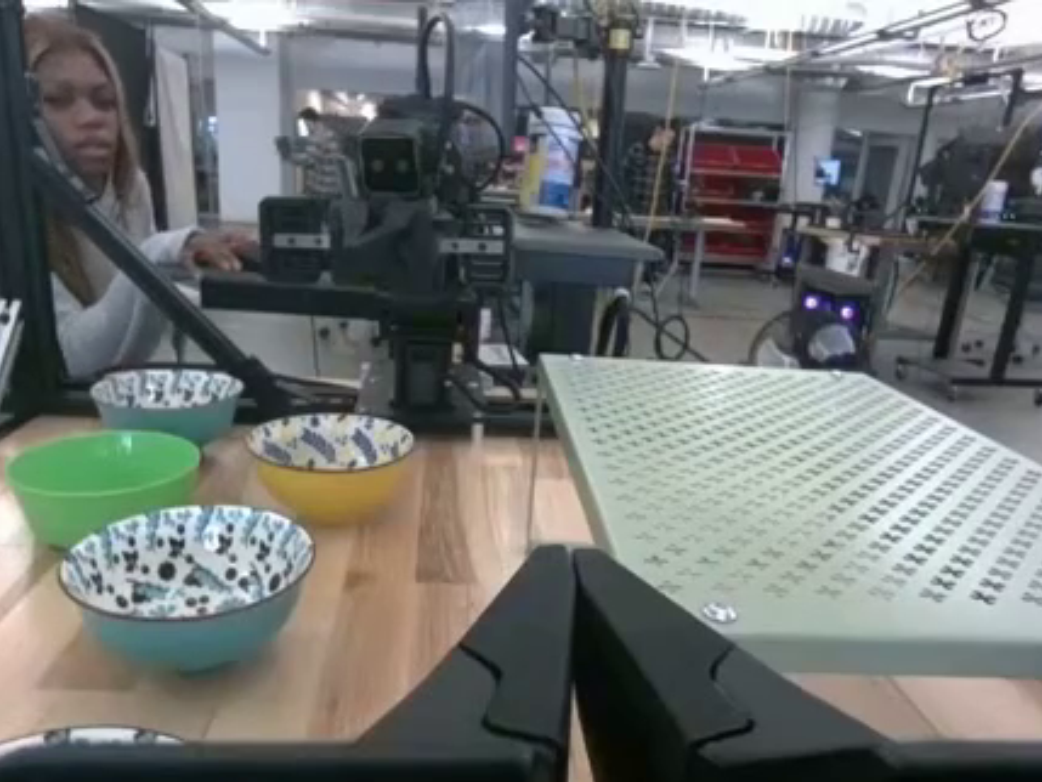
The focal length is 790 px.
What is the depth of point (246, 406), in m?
0.757
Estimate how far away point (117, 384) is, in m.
0.678
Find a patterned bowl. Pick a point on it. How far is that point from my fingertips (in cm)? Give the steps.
Where the fingertips would meet: at (566, 578), depth ≈ 10.9 cm
Patterned bowl: at (168, 411), depth ≈ 61.4 cm
Forward = object depth - fingertip depth = 61.4 - 10.9 = 50.5 cm
Right of the fingertips ≈ -26.2 cm
Down from the fingertips ≈ -4.4 cm
Distance = √(forward² + right² + down²) = √(50.5² + (-26.2)² + (-4.4)²) = 57.1 cm
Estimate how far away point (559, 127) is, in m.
1.659
